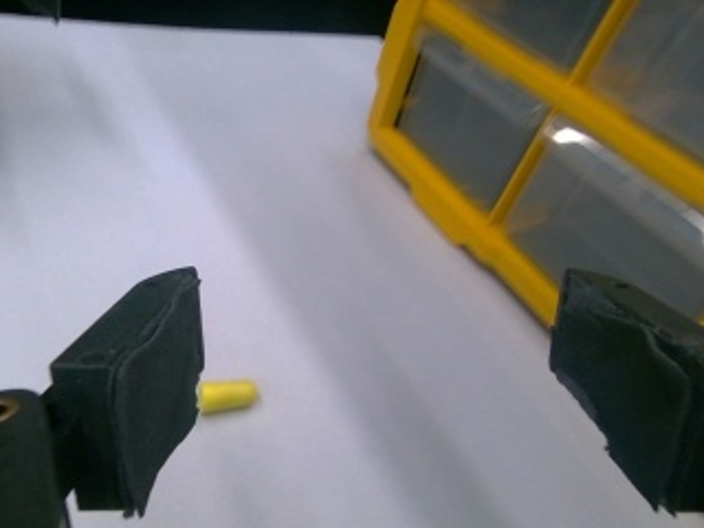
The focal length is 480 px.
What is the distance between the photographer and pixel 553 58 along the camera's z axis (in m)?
0.255

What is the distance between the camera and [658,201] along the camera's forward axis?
0.722ft

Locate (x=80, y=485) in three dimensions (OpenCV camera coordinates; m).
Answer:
(-0.038, 0.031, 0.066)

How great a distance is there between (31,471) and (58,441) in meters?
0.011

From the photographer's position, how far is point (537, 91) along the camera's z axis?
10.20 inches

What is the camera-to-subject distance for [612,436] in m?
0.083

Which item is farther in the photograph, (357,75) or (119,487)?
(357,75)

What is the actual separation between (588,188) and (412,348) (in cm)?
12.4

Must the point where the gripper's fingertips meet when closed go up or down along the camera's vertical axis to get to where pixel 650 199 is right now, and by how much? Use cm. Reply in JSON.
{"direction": "up", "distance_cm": 3.6}

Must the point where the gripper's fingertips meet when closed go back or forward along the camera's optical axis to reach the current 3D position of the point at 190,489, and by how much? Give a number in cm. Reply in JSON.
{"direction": "forward", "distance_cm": 6.4}

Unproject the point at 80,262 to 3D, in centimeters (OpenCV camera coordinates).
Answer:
(-13.8, -0.1, 23.6)

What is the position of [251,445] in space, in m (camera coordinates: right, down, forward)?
(-0.041, 0.074, 0.194)

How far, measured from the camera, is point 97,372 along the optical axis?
61 millimetres

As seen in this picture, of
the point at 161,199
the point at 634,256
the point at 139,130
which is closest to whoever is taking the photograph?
the point at 634,256

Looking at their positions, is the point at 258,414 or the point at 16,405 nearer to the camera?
the point at 16,405

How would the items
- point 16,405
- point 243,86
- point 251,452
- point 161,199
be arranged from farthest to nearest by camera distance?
1. point 243,86
2. point 161,199
3. point 251,452
4. point 16,405

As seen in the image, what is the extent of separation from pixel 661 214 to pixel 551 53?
102 millimetres

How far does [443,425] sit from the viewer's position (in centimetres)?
22.4

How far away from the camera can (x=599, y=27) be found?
231 mm

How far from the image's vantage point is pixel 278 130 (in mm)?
379

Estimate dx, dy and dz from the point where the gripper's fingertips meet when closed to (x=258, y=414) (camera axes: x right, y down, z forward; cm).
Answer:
(-4.5, 5.8, 9.2)

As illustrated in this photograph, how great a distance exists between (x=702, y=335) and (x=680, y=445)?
0.055 feet

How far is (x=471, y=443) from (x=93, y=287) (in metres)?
0.195

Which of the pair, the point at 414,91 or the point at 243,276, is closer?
the point at 243,276

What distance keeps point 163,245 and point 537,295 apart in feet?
0.707

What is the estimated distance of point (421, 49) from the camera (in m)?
0.319

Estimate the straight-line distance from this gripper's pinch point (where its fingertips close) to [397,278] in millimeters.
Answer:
179
